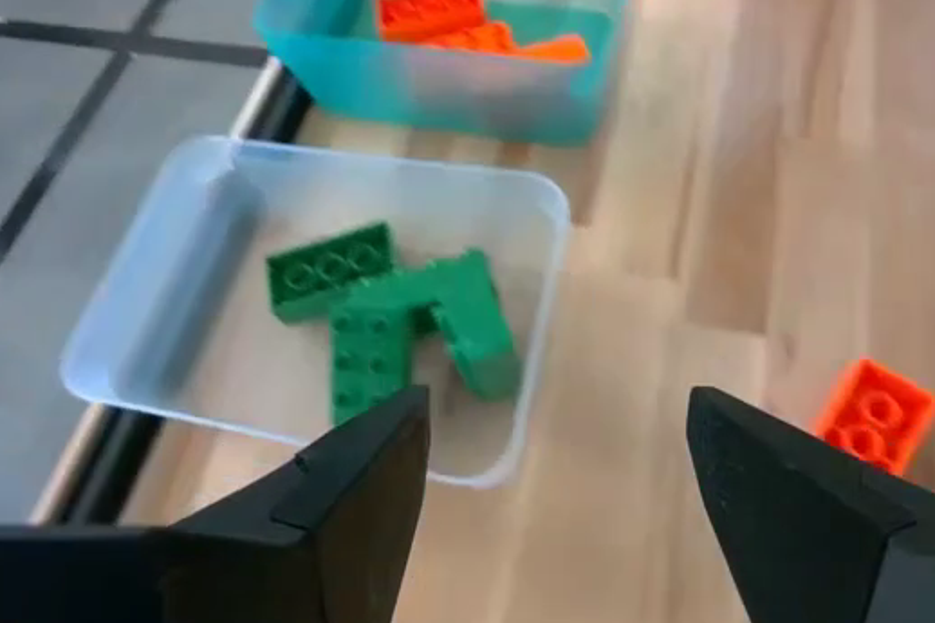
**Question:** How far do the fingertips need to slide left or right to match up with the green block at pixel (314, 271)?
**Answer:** 110 millimetres to the left

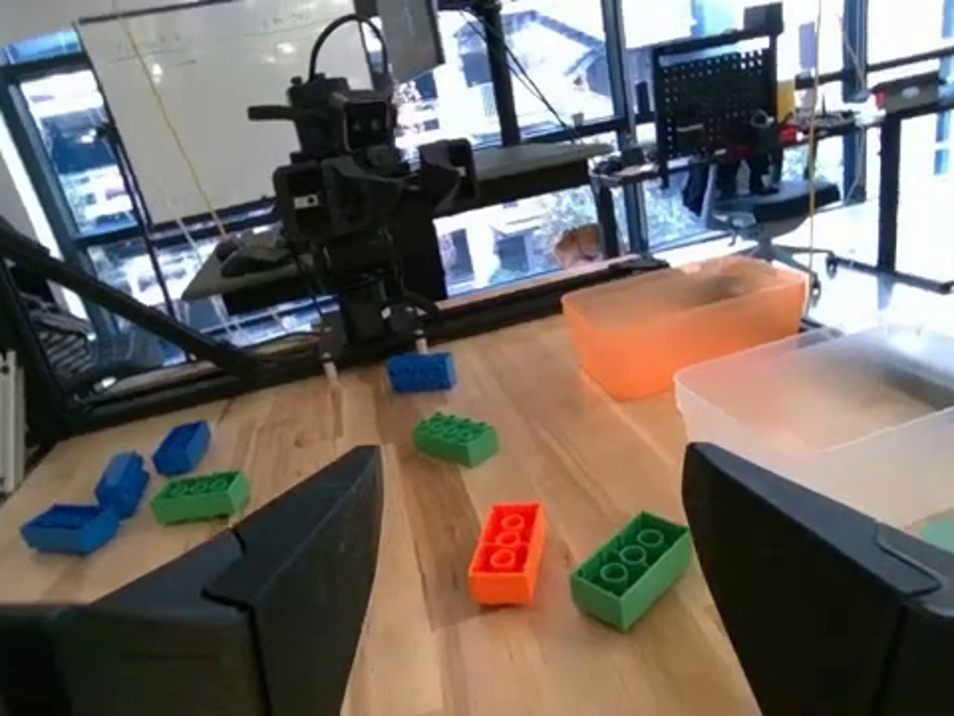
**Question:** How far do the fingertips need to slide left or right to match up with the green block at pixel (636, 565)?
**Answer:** 70 millimetres to the right

